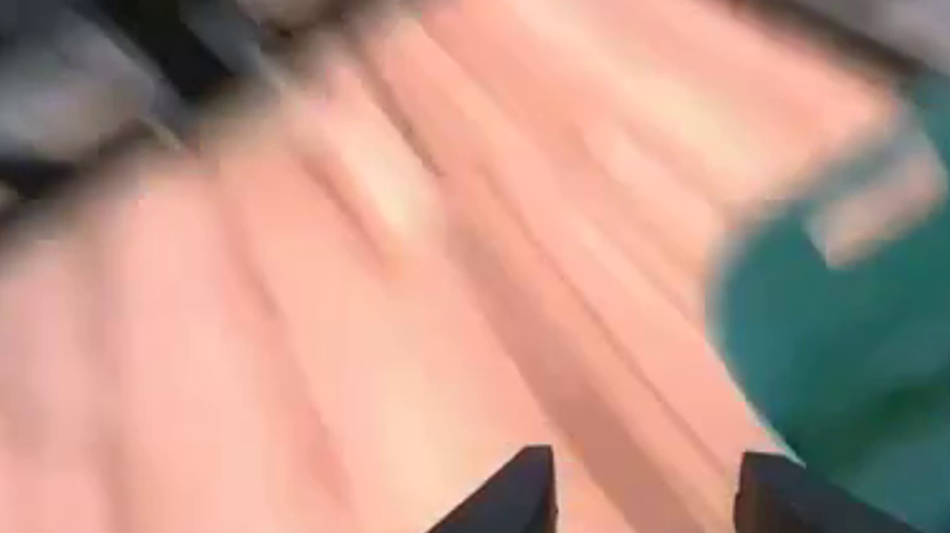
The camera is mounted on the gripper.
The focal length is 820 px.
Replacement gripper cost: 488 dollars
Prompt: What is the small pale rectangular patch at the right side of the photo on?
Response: The small pale rectangular patch is on the green object.

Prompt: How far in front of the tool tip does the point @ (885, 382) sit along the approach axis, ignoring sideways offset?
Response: 23.6 centimetres

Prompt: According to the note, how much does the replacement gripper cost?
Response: The replacement gripper costs 488 dollars.

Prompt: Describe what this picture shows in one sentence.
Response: A blurry close-up shows a creased, peach-pink surface with a green object at the right and two dark gripper tips at the bottom edge.

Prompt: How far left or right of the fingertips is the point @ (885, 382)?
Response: 12.4 centimetres to the right

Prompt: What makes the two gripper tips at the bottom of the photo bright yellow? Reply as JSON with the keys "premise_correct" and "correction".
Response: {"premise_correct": false, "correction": "The gripper tips are dark grey or black, not bright yellow."}

